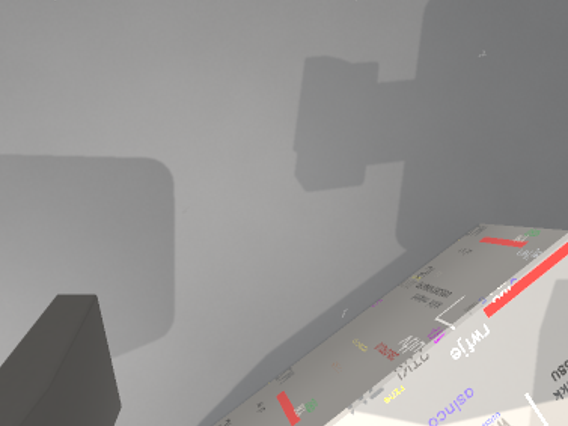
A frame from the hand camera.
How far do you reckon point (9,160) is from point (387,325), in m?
about 0.098 m

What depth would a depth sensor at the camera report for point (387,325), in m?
about 0.171 m

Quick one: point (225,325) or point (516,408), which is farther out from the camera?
point (225,325)

